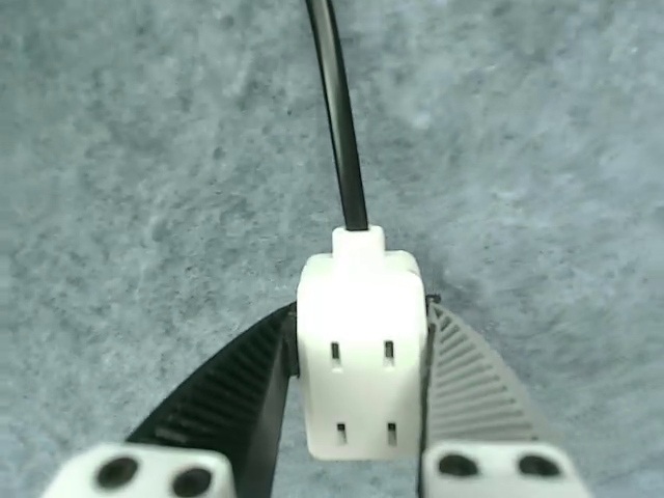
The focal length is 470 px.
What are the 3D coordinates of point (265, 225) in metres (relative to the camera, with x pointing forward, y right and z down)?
(0.130, -0.018, -0.006)

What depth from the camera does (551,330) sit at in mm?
142

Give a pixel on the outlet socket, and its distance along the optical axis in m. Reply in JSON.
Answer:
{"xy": [362, 363], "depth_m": 0.109}

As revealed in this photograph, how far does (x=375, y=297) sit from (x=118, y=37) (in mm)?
84

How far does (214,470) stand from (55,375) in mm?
117

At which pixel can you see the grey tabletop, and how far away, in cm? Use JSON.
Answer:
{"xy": [126, 156], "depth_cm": 12.2}

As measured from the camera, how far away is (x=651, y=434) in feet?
0.531

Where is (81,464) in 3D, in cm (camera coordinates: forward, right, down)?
(7.3, -3.9, 3.4)

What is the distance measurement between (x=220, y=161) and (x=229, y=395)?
5.9 cm

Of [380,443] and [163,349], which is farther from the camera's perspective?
[163,349]

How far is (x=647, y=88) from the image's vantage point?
0.353ft

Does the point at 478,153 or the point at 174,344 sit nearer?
the point at 478,153

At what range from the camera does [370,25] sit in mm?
104

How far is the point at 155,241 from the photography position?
0.133m

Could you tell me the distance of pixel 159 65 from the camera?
11.1cm

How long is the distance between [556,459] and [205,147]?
0.329ft

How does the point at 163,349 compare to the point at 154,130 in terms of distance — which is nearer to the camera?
the point at 154,130

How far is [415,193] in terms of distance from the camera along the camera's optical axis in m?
0.123

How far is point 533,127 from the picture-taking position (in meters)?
0.113
